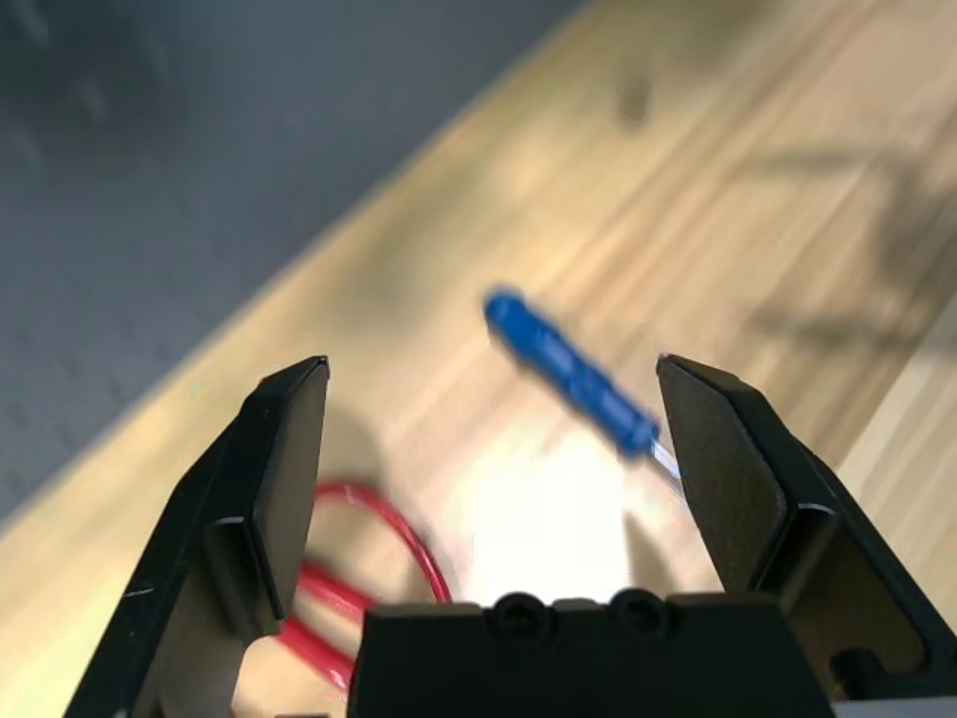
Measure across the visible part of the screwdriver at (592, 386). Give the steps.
True size ≈ 1.7 cm
Edges: (574, 406), (605, 373)
Size in the image = sqrt((605 - 574)^2 + (406 - 373)^2) = 45 px
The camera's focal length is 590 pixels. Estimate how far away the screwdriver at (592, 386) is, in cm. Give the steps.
Distance from the camera = focal length * true size / size in the image = 590 * 1.7 / 45 = 22.3 cm
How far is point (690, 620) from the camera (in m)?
0.060
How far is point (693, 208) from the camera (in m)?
0.262
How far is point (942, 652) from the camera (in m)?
0.060
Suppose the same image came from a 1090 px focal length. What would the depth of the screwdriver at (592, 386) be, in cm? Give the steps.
Distance from the camera = focal length * true size / size in the image = 1090 * 1.7 / 45 = 41.2 cm
